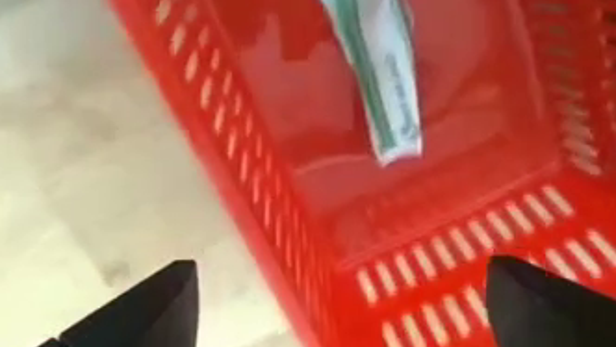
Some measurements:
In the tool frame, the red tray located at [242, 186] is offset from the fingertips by 0.8 in to the left, 0.2 in up and 1.3 in forward.
